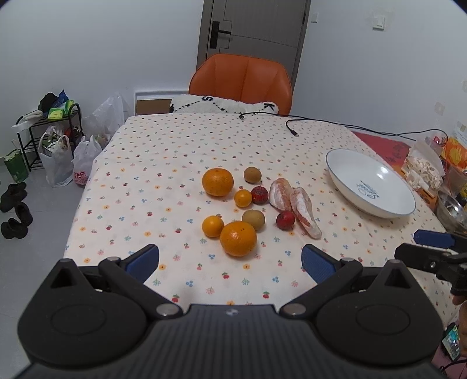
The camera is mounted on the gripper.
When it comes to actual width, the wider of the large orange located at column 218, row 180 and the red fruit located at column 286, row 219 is the large orange.
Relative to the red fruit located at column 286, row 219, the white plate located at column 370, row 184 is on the right in the image.
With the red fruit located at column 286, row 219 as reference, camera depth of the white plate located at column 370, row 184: farther.
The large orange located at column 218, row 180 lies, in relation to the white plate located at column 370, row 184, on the left side of it in the image.
